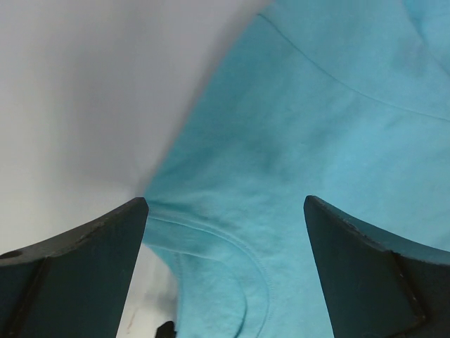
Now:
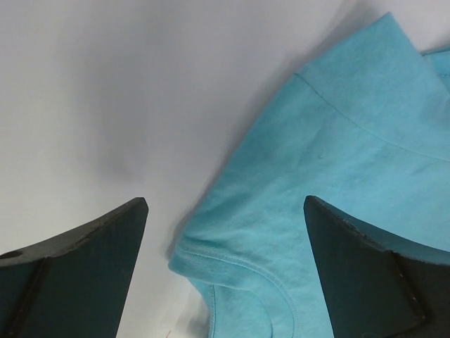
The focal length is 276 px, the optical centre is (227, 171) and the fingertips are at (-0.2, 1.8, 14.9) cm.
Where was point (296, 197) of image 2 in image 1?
[264, 155]
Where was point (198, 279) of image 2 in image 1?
[160, 247]
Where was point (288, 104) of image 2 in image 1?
[252, 48]
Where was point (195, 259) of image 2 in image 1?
[156, 224]
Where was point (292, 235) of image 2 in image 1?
[262, 199]
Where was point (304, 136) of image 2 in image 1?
[269, 85]
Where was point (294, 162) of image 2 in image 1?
[260, 114]
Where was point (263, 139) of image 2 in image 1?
[226, 89]
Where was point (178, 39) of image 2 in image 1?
out of view
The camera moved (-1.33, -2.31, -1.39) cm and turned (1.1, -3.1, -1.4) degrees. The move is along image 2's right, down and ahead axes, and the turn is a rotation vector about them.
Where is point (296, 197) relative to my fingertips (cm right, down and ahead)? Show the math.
Match in image 1: (264, 155)
Lens distortion: small
Corrected for the turn = (264, 155) rotated by (-1.1, 3.1, 1.4) degrees = (280, 161)
Parallax in y = 161 − 197 = -36 px
Pixels from centre = 161 − 171 = -10 px
Depth = (focal length × move down − pixels from centre × move ahead) ÷ parallax = (276 × (-2.31) − (-10) × (-1.39)) ÷ (-36) = (-637.56 − 13.9) ÷ (-36) = -651.46 ÷ (-36) = 18.1 cm
Right of the camera = (x − centre x) × depth ÷ focal length = (296 − 227) × 18.1 ÷ 276 = 4.5 cm
Down from the camera = (y − centre y) × depth ÷ focal length = (197 − 171) × 18.1 ÷ 276 = 1.7 cm
From the fingertips = (right, down, depth) − fingertips = (4.5, 1.7, 18.1) − (-0.2, 1.8, 14.9) = (4.7, -0.1, 3.2) cm
Between the fingers? no
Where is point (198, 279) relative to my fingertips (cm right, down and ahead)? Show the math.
Match in image 1: (160, 247)
Lens distortion: small
Corrected for the turn = (160, 247) rotated by (-1.1, 3.1, 1.4) degrees = (173, 250)
Parallax in y = 250 − 279 = -29 px
Pixels from centre = 250 − 171 = 79 px
Depth = (focal length × move down − pixels from centre × move ahead) ÷ parallax = (276 × (-2.31) − 79 × (-1.39)) ÷ (-29) = (-637.56 − (-109.81)) ÷ (-29) = -527.75 ÷ (-29) = 18.2 cm
Right of the camera = (x − centre x) × depth ÷ focal length = (198 − 227) × 18.2 ÷ 276 = -1.9 cm
Down from the camera = (y − centre y) × depth ÷ focal length = (279 − 171) × 18.2 ÷ 276 = 7.1 cm
From the fingertips = (right, down, depth) − fingertips = (-1.9, 7.1, 18.2) − (-0.2, 1.8, 14.9) = (-1.7, 5.3, 3.3) cm
Between the fingers? no
